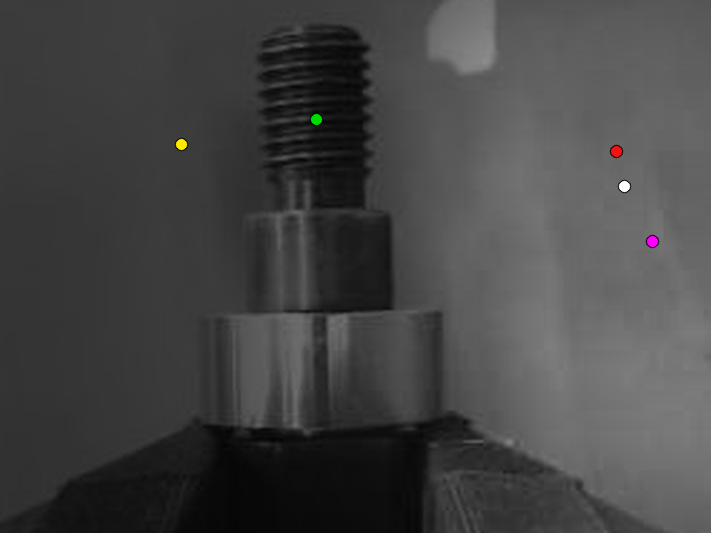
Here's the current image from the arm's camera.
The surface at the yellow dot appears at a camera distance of 28.0 cm.
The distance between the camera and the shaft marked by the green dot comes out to 13.9 cm.
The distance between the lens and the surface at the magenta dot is 25.7 cm.
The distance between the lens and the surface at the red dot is 26.6 cm.
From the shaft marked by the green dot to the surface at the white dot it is 13.3 cm.
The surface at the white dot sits 26.3 cm from the camera.
